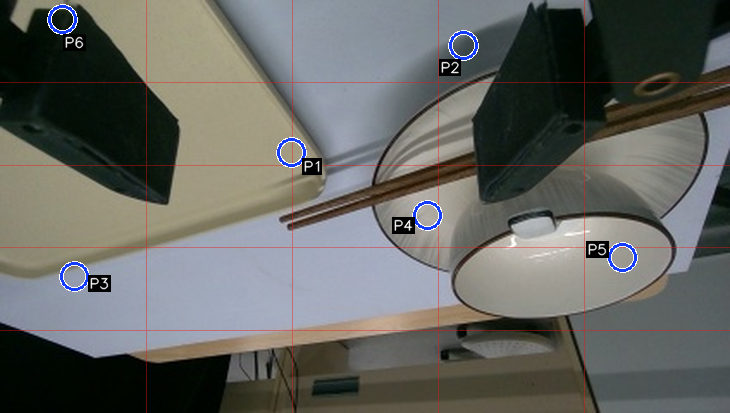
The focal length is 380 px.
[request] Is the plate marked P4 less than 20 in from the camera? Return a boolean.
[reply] True
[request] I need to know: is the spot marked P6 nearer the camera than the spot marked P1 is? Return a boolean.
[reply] True
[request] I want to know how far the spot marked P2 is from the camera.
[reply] The estimated depth of the spot marked P2 from the camera is 7.3 in.
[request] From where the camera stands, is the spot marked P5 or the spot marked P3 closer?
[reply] Of the two, the spot marked P5 and the spot marked P3, the one nearest the camera is the spot marked P5.
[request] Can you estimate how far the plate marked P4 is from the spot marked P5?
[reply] The distance separating the spot marked P5 and the plate marked P4 is roughly 4.8 in.
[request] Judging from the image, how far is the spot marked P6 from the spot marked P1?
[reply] The estimated distance from the spot marked P1 to the spot marked P6 is 7.0 in.
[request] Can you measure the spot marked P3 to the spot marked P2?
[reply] Taking depth into account, the spot marked P3 and the spot marked P2 are 17.5 in apart.
